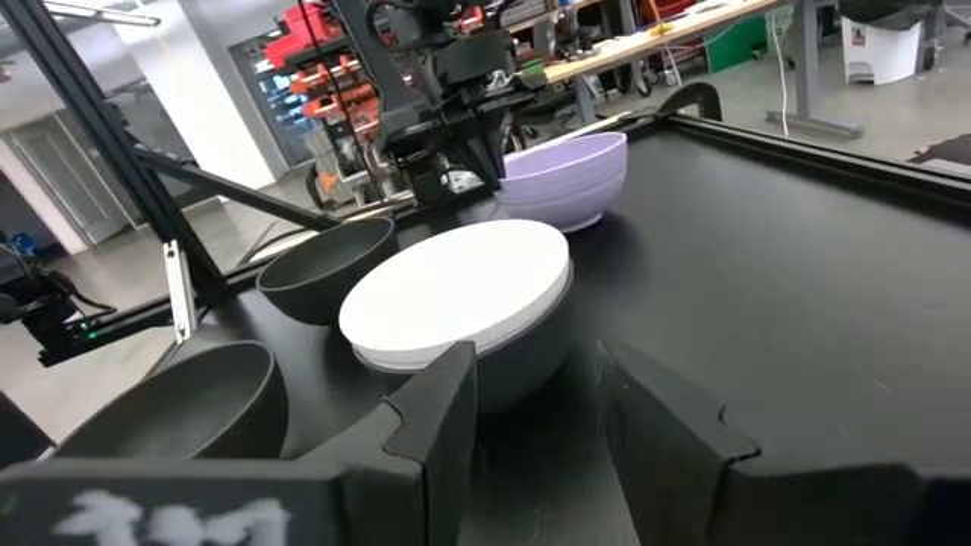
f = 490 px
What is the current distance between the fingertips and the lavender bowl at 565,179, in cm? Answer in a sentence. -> From the fingertips, the distance to the lavender bowl at 565,179 comes to 37.8 centimeters.
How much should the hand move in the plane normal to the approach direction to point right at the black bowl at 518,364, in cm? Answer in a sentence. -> Move the gripper 0.4 centimeters to the right and 8.1 centimeters down.
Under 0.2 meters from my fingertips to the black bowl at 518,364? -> yes
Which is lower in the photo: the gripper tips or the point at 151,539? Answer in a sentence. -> The point at 151,539 is lower in the photo.
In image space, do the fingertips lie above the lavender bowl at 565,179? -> No.
